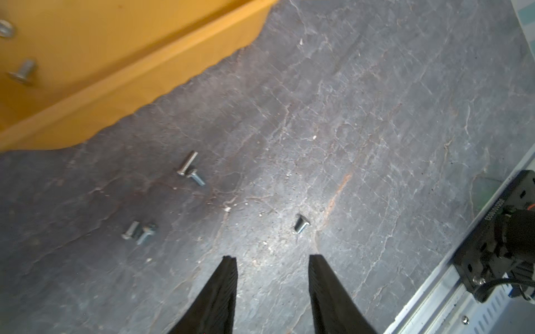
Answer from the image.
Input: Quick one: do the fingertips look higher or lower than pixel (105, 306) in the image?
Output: In the image, the fingertips appear higher than pixel (105, 306).
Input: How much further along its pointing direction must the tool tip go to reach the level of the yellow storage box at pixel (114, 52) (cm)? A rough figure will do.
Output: About 11 cm, forward only.
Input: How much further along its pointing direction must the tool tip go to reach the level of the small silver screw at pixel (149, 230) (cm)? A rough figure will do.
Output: About 5 cm, forward only.
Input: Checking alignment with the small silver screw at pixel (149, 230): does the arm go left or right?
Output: Should be left.
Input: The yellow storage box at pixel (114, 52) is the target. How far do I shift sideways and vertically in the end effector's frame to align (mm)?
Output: It's 125 mm left and 94 mm up in the gripper's frame.
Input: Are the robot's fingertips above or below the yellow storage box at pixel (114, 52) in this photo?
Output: The robot's fingertips appear below the yellow storage box at pixel (114, 52) in the photo.
